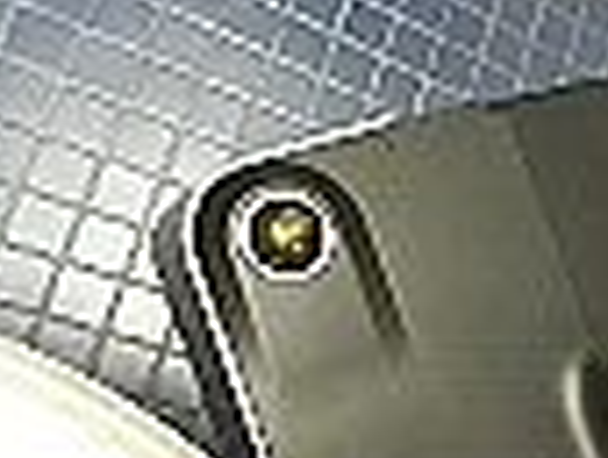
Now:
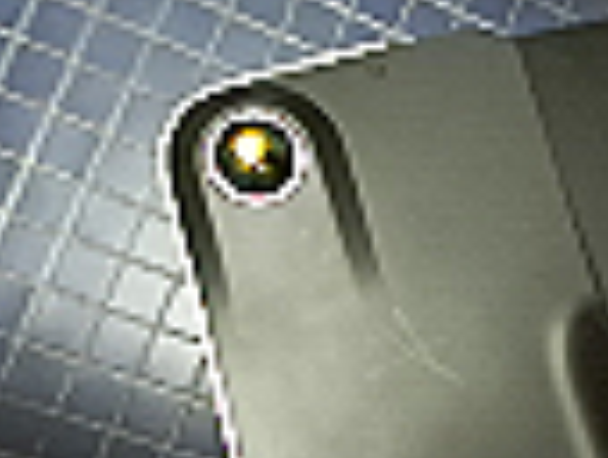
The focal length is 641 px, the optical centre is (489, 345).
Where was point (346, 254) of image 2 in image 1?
[376, 325]
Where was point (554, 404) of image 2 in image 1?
[569, 446]
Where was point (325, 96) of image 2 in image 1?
[346, 174]
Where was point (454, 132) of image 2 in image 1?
[461, 203]
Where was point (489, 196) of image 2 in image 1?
[497, 262]
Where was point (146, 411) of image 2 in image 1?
out of view
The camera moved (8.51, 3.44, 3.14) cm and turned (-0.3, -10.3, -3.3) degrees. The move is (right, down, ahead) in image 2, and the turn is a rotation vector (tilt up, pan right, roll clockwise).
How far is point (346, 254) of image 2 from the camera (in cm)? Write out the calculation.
Match in image 1: (376, 325)
Lens distortion: small
Without the rotation = (376, 325) rotated by (0.3, 10.3, 3.3) degrees = (494, 319)
Parallax in x = 494 − 346 = 148 px
Pixels from centre = 494 − 489 = 5 px
Depth = (focal length × move right − pixels from centre × move ahead) ÷ parallax = (641 × 8.51 − 5 × 3.14) ÷ 148 = (5454.91 − 15.7) ÷ 148 = 5439.21 ÷ 148 = 36.8 cm
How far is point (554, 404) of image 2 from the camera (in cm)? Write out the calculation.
Match in image 1: (569, 446)
Lens distortion: small
Without the rotation = (569, 446) rotated by (0.3, 10.3, 3.3) degrees = (684, 454)
Parallax in x = 684 − 554 = 130 px
Pixels from centre = 684 − 489 = 195 px
Depth = (focal length × move right − pixels from centre × move ahead) ÷ parallax = (641 × 8.51 − 195 × 3.14) ÷ 130 = (5454.91 − 612.3) ÷ 130 = 4842.61 ÷ 130 = 37.3 cm
